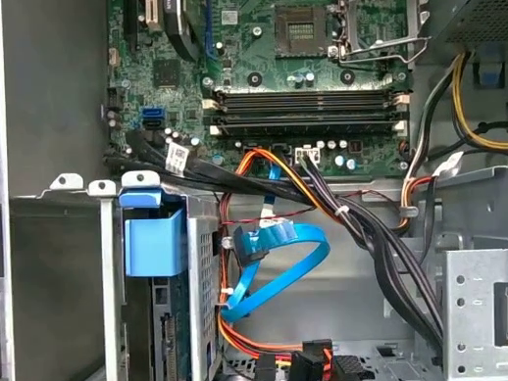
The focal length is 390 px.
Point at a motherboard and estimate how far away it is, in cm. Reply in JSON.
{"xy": [225, 70], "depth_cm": 31.5}
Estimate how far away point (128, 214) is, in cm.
17.9
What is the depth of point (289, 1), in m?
0.314
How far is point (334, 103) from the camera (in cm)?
30.7
